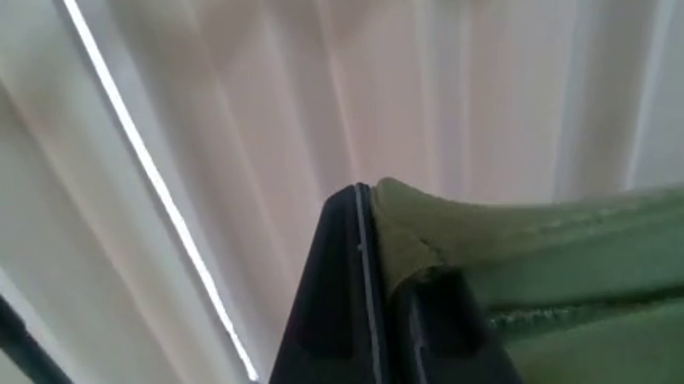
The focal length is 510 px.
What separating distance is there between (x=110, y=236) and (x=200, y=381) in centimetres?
35.0

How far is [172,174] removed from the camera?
64.5 cm

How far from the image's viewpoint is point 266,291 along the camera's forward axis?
0.83 m

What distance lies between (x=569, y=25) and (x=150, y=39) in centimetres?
54.4

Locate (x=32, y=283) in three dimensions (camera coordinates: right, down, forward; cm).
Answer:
(-42.1, 12.3, 66.4)

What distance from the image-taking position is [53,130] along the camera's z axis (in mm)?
612

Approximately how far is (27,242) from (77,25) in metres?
0.30

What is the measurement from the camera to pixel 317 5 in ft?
2.04

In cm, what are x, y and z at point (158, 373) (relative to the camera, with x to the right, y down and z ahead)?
(-33.1, 32.6, 87.9)

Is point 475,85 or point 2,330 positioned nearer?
point 2,330

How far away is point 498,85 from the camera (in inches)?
29.61

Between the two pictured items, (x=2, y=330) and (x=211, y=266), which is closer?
(x=2, y=330)

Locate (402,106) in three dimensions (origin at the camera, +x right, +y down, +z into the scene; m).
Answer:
(0.079, -0.115, 0.696)

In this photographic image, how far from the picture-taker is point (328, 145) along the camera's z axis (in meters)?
0.71

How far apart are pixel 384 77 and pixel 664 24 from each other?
17.62 inches

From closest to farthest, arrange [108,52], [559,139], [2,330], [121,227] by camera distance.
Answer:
[2,330] < [108,52] < [121,227] < [559,139]

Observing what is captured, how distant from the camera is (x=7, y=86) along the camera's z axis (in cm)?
58.2

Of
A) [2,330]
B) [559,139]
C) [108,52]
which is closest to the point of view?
[2,330]

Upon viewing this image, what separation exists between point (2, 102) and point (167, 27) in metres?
0.21

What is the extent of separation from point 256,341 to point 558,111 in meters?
0.62

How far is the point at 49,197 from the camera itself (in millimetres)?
654

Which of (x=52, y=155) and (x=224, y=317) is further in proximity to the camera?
(x=224, y=317)

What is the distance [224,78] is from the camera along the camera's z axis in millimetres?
632
